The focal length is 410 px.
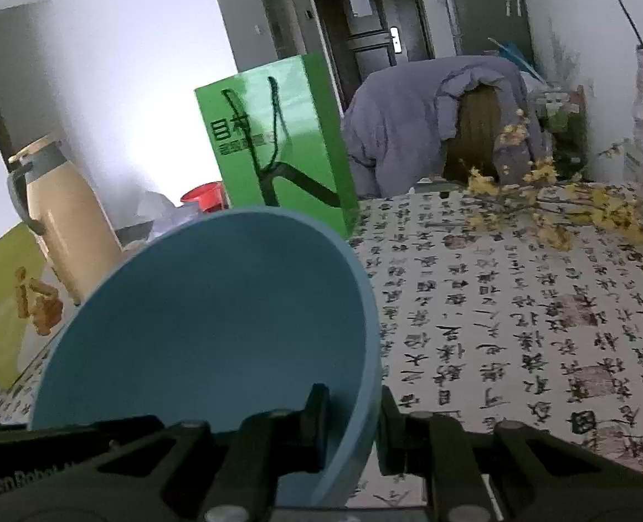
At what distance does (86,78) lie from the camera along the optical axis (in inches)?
114.20

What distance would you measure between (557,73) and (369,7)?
3.005 m

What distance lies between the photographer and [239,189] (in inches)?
24.47

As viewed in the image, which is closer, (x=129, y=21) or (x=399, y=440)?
(x=399, y=440)

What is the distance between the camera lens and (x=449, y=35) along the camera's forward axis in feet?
13.213

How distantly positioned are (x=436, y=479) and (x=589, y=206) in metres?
0.573

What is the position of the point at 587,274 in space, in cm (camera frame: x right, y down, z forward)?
(30.0, 1.0, 39.7)

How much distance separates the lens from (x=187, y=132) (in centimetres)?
299.5

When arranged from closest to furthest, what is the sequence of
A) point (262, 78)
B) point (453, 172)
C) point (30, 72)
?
1. point (262, 78)
2. point (453, 172)
3. point (30, 72)

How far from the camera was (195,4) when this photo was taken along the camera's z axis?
7.960ft

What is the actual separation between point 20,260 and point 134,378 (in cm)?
59.5

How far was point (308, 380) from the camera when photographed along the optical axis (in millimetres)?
168

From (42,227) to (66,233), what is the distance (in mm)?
49

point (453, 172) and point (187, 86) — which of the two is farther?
point (187, 86)

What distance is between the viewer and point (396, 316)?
431 mm

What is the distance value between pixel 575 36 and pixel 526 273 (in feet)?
6.206

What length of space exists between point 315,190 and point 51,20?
150.31 inches

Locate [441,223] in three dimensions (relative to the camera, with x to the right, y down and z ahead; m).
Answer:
(0.176, -0.057, 0.589)

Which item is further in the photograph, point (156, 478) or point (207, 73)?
point (207, 73)

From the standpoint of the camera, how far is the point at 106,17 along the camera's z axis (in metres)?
2.568

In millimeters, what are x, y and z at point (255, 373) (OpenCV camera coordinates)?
(-31, 51, 182)

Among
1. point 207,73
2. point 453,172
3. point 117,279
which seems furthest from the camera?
point 207,73

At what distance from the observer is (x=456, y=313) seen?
40.8 cm
